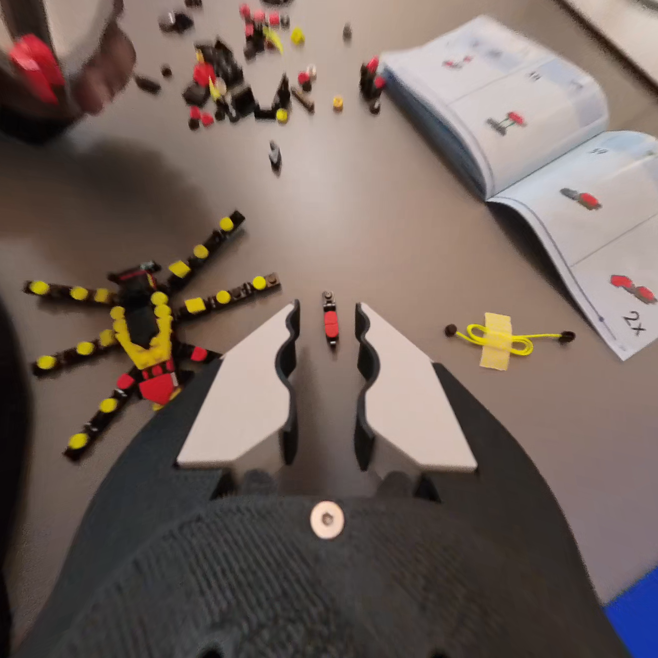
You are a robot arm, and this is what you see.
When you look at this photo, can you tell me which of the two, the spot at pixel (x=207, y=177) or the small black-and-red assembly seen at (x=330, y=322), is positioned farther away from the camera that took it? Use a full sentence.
Of the spot at pixel (x=207, y=177) and the small black-and-red assembly seen at (x=330, y=322), the one with the larger depth is the spot at pixel (x=207, y=177).
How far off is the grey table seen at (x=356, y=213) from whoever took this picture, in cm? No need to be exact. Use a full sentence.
The grey table seen at (x=356, y=213) has a depth from the camera of 19 cm.
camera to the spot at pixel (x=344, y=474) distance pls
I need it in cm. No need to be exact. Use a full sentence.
Relative to the camera, the spot at pixel (x=344, y=474) sits at a depth of 16 cm.
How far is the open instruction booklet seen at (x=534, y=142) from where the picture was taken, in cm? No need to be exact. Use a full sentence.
The distance between the lens and the open instruction booklet seen at (x=534, y=142) is 18 cm.
